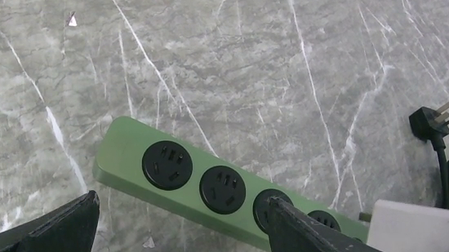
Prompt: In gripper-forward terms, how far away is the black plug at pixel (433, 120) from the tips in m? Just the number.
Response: 0.191

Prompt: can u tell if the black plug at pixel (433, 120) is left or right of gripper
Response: right

